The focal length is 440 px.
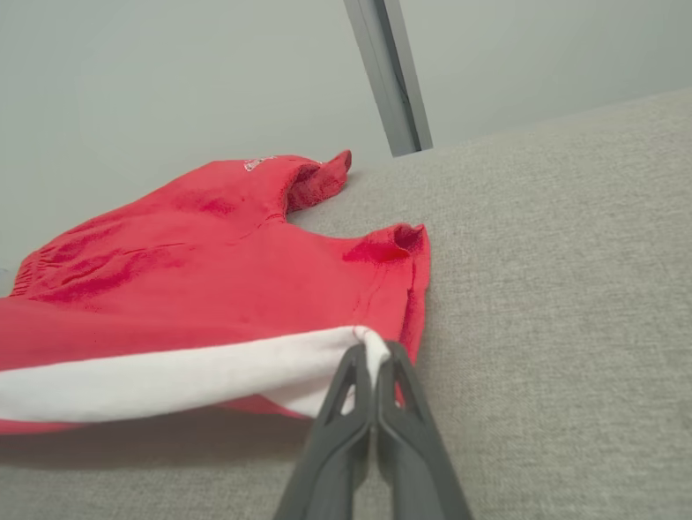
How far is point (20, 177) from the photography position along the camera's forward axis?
0.878 m

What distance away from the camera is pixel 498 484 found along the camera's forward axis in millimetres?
109

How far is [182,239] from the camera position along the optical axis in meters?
0.268

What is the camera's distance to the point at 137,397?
14.5 centimetres

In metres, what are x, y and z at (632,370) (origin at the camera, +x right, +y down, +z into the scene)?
(0.084, 0.032, 0.122)

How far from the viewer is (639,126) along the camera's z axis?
0.845 ft

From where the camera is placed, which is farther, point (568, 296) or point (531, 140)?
point (531, 140)

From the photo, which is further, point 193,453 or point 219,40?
point 219,40

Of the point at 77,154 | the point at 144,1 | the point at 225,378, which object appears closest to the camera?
the point at 225,378

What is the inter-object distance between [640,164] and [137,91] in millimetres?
729

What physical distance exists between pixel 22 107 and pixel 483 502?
3.122 ft

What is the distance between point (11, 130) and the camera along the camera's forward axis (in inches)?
32.09

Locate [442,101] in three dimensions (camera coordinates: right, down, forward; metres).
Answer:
(0.134, -0.222, 0.640)

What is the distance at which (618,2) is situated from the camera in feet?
1.736

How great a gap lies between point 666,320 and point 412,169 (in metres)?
0.211

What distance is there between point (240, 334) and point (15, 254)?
1.110 metres

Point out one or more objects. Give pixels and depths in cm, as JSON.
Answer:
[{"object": "garment", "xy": [173, 271], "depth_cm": 24.1}]

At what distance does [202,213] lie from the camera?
0.959 ft
